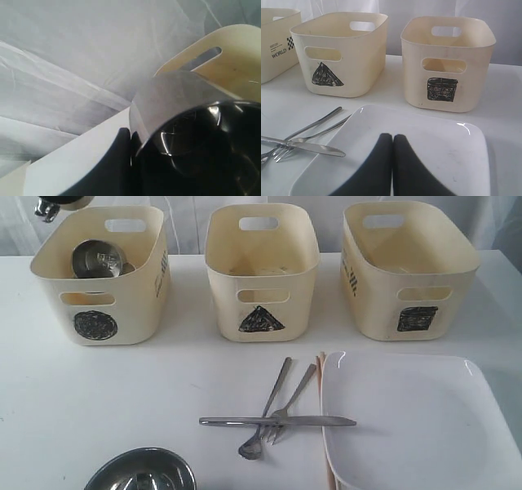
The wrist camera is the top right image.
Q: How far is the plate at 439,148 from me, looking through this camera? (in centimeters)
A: 37 centimeters
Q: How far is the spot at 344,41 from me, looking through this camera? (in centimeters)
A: 42 centimeters
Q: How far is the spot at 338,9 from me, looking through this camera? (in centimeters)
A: 71 centimeters
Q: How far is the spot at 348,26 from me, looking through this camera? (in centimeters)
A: 65 centimeters
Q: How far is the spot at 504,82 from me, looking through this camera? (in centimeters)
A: 56 centimeters
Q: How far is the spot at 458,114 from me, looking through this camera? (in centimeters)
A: 45 centimeters
